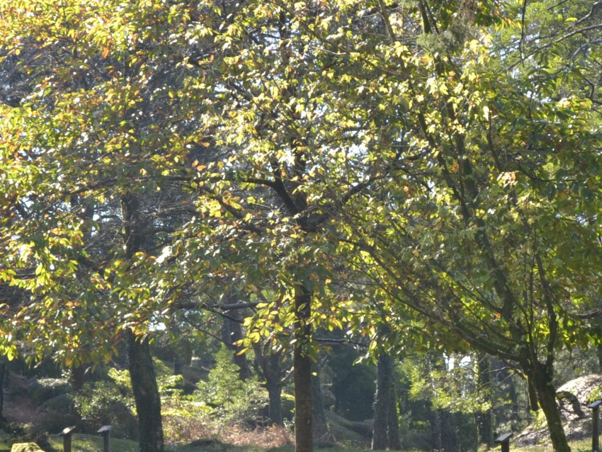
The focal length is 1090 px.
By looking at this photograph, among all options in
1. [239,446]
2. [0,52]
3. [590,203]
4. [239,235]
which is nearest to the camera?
[590,203]

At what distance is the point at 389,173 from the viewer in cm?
1494

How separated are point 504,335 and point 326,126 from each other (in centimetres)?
386

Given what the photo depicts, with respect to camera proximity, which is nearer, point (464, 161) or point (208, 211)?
point (464, 161)

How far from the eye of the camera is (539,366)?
537 inches

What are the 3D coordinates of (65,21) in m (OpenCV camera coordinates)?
(-3.95, -3.42, 18.19)

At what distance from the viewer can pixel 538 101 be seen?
1387 centimetres

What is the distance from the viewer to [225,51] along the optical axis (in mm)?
16737

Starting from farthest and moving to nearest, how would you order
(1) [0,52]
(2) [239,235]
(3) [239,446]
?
(3) [239,446] → (1) [0,52] → (2) [239,235]

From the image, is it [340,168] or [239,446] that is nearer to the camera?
[340,168]

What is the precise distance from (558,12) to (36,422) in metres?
20.0

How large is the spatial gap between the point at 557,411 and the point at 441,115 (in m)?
3.90

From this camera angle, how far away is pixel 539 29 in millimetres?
23459

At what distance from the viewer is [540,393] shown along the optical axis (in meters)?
13.2

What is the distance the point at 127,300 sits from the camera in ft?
51.9

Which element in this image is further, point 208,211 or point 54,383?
point 54,383

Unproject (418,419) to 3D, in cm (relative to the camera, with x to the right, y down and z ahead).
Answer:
(560, 924, 5221)

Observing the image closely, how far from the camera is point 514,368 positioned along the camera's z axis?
14586 millimetres

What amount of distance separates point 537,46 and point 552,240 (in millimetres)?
9216

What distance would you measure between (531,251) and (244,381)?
28029 mm

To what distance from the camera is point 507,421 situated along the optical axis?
49.1 meters

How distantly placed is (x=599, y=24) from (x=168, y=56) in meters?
8.91

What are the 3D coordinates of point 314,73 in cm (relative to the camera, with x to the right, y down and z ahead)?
(17, -207, 1506)
